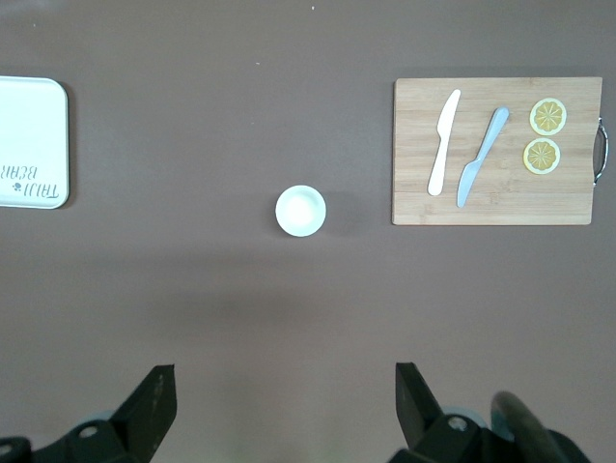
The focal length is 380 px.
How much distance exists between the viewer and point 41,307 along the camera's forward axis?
682 mm

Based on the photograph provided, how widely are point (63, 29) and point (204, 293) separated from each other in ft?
1.666

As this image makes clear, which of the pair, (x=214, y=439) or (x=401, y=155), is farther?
(x=214, y=439)

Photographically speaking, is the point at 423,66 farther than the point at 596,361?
No

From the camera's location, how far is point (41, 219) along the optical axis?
66.5 cm

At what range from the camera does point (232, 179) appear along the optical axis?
0.647 meters

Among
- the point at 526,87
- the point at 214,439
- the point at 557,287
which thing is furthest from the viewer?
the point at 214,439

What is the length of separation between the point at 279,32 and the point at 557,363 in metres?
0.756

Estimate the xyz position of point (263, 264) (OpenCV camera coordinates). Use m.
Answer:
(-0.079, 0.058, 0.660)

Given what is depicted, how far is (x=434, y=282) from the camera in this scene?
0.653m

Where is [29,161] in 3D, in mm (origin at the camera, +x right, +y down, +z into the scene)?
(-486, -121, 648)

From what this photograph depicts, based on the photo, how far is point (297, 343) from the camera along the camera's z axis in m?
0.672

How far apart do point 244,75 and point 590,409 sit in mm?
852

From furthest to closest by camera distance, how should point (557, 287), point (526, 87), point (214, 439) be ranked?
point (214, 439) > point (557, 287) > point (526, 87)

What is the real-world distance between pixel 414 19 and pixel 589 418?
76.7 centimetres

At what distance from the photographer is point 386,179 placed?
0.638 metres

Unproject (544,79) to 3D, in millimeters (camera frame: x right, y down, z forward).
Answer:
(387, -249, 606)

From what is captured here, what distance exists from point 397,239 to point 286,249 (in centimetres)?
19.4

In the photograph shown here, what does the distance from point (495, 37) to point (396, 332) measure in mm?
524

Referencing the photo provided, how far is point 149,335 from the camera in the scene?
68.0 cm

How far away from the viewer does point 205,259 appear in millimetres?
663

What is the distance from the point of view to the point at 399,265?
652mm
